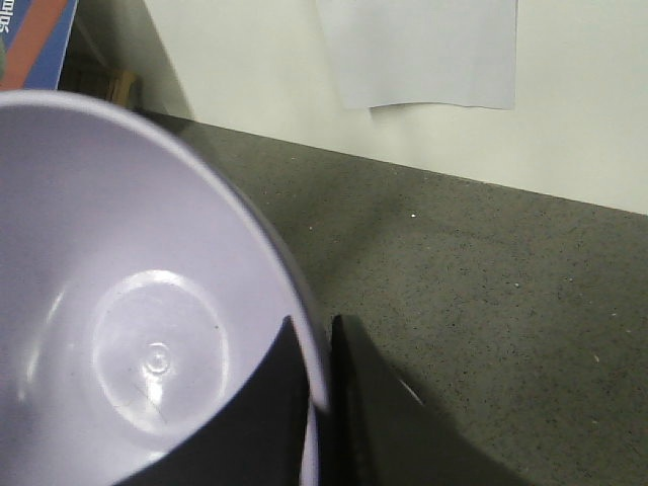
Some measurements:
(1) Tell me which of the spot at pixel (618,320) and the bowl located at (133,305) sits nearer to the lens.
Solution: the bowl located at (133,305)
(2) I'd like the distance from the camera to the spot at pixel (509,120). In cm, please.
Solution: 56.0 cm
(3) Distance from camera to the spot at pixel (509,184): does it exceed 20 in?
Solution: yes
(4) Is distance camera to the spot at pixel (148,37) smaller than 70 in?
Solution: yes
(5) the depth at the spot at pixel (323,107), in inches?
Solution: 28.5 in
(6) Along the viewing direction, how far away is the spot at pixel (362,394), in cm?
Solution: 8.1 cm
